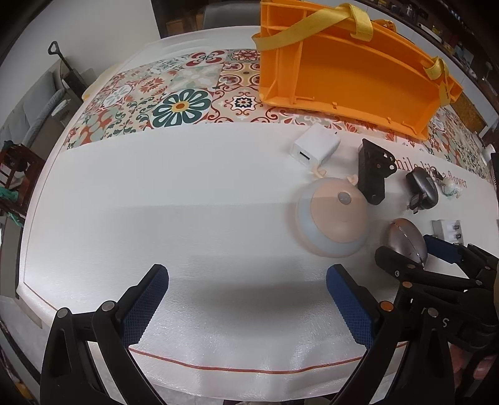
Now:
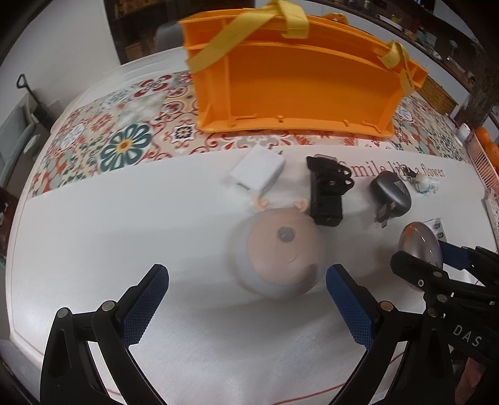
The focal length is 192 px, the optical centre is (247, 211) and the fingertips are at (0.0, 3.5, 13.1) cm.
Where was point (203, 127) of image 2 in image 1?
[266, 100]
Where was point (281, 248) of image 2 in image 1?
[340, 209]
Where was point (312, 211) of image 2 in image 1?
[360, 187]
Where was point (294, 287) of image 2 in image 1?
[345, 246]
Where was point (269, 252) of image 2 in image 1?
[329, 210]
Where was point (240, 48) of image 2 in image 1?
[313, 37]
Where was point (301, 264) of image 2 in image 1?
[353, 227]
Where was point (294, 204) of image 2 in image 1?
[347, 178]
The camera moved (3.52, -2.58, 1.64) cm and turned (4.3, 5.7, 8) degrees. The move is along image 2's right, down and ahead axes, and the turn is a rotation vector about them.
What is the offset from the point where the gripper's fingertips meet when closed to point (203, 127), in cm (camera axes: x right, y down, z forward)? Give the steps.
Match in image 1: (266, 100)
Lens distortion: too large to triangulate
Estimated depth: about 20.6 cm
Right of the camera: about -5.1 cm
Down from the camera: about -10.0 cm
From the fingertips = (right, down, depth) - fingertips = (-5.1, -10.0, 20.6) - (0.0, 3.5, 13.1) = (-5.1, -13.5, 7.5) cm
Between the fingers? no
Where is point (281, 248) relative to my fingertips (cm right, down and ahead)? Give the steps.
Match in image 1: (340, 209)
Lens distortion: too large to triangulate
Estimated depth: about 12.9 cm
Right of the camera = (x - centre x) * depth / focal length = (281 - 247) * 12.9 / 192 = 2.3 cm
Down from the camera = (y - centre y) * depth / focal length = (248 - 211) * 12.9 / 192 = 2.5 cm
From the fingertips = (right, down, depth) - fingertips = (2.3, 2.5, 12.9) - (0.0, 3.5, 13.1) = (2.3, -1.0, -0.2) cm
Between the fingers? maybe
